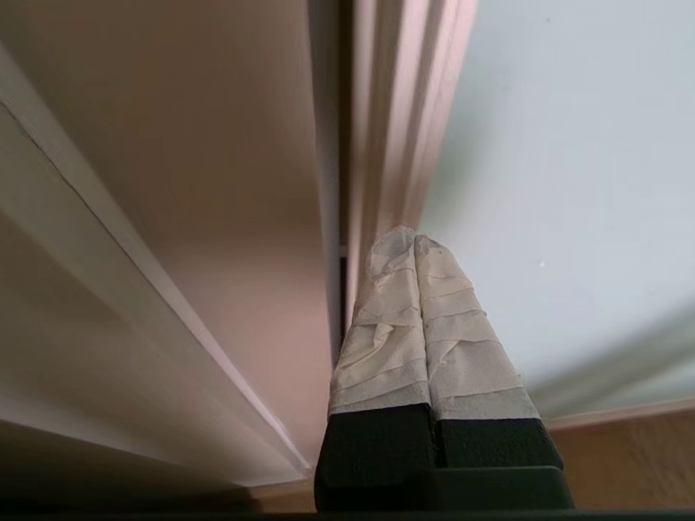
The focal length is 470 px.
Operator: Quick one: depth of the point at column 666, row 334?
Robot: about 40 cm
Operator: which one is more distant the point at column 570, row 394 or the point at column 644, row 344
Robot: the point at column 570, row 394
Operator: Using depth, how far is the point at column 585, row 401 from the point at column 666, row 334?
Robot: about 29 cm
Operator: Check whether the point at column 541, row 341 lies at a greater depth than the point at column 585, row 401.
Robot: nope
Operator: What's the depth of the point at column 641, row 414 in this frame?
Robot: about 82 cm
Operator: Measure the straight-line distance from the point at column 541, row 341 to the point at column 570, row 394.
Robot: about 27 cm
